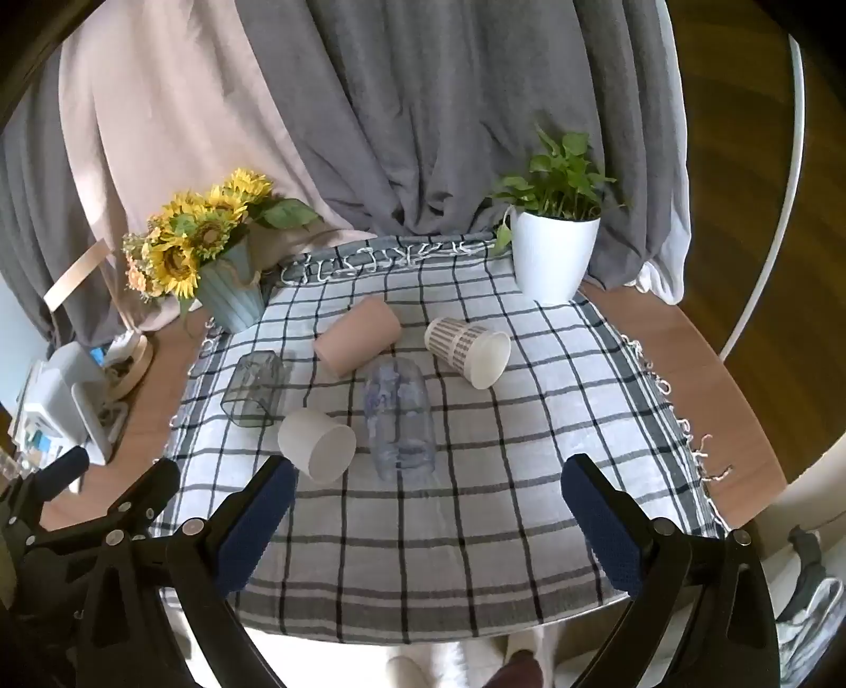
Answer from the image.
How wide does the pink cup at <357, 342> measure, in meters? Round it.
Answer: 0.07 m.
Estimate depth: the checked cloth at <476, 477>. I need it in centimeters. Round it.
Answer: 32 cm.
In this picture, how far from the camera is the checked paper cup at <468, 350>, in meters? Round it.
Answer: 0.37 m.
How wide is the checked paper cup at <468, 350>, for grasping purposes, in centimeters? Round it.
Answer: 6 cm.
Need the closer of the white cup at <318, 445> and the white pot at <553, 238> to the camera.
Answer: The white cup.
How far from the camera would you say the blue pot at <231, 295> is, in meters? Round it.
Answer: 0.48 m.
